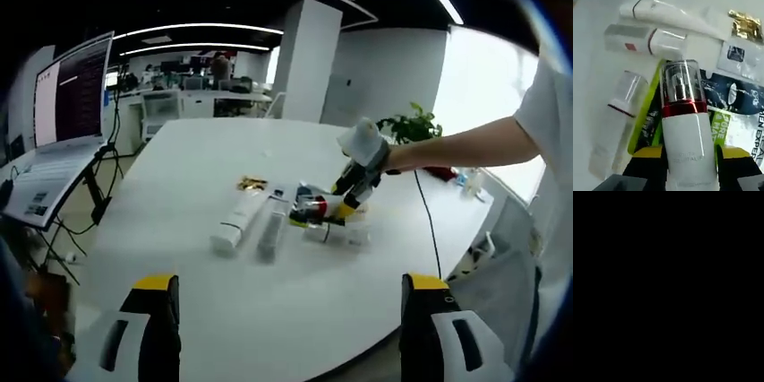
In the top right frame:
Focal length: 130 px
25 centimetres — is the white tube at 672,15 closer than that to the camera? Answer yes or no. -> yes
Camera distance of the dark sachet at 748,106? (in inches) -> Its depth is about 5.0 inches.
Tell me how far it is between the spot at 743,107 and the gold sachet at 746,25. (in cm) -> approx 14.2 centimetres
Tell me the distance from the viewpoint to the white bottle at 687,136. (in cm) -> 9.4 centimetres.
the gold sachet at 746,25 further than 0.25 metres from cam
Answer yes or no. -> no
